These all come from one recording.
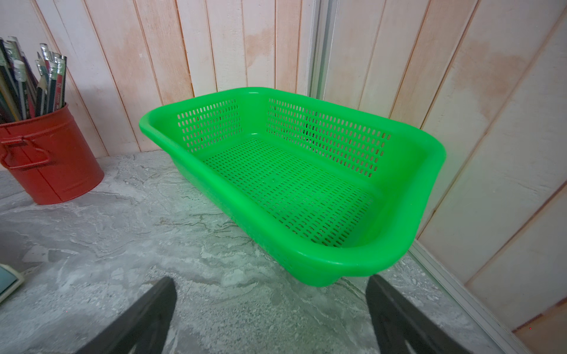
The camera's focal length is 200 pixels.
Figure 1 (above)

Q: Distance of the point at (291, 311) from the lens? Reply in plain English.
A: The depth is 0.187m.
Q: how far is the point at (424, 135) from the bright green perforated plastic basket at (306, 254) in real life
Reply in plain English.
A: 0.236m or so.
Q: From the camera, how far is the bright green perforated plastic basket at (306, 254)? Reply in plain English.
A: Approximately 0.124m.
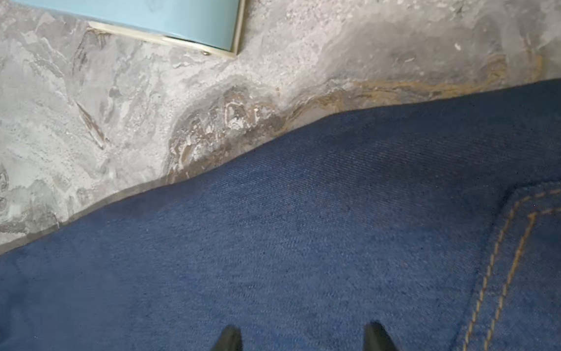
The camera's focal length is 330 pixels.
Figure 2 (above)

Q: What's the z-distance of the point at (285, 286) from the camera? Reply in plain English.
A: 0.174m.
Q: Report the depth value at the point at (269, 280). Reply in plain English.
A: 0.180m.
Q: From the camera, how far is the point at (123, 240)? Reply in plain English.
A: The point at (123, 240) sits about 0.253m away.
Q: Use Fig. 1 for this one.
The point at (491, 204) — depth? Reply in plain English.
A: About 0.218m.
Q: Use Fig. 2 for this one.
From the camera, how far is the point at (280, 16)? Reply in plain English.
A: The depth is 0.183m.
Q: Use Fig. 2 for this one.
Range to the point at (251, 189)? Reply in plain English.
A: Close to 0.176m.
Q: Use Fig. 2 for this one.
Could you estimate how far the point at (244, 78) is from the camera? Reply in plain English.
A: It's 0.201m away.
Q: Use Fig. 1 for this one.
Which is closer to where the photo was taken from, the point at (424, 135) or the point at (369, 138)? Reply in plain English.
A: The point at (424, 135) is closest.
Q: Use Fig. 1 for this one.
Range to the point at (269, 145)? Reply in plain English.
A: Estimated at 0.446m.
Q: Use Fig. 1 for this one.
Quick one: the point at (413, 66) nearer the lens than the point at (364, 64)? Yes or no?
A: Yes.
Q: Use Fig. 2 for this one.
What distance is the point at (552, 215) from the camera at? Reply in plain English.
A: 0.108m, roughly.
